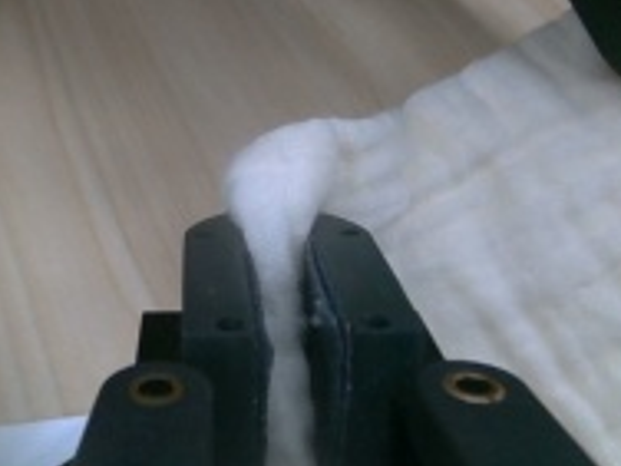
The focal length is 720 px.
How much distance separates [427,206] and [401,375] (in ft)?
0.183

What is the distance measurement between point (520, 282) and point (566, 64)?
0.042m

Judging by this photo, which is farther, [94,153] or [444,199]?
[94,153]

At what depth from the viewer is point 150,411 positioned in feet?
0.214

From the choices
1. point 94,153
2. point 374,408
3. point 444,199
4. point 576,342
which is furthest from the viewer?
point 94,153

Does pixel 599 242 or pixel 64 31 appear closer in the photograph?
pixel 599 242

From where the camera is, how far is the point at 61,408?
12.6 cm

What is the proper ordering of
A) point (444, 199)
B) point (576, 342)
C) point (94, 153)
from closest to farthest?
point (576, 342)
point (444, 199)
point (94, 153)

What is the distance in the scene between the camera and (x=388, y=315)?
3.13 inches

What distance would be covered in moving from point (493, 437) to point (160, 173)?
10.4cm

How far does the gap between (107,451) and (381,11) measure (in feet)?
0.447

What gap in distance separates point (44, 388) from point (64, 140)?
5.7 centimetres

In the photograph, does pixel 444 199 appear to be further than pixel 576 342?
Yes

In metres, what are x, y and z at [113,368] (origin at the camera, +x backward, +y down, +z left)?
(-0.130, 0.025, 0.037)

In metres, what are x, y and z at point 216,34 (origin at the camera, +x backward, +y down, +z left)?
(-0.170, -0.047, 0.023)

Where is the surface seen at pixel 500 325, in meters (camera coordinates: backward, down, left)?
(-0.111, 0.014, -0.028)

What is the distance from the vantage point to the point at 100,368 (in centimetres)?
13.0

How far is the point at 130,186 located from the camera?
15.0 cm

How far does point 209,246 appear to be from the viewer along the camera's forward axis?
0.095 metres

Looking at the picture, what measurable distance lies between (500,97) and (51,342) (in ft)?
0.312

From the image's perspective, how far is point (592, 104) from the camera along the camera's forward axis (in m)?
0.127

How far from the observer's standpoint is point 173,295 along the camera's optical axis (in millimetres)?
137

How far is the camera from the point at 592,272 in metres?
0.111
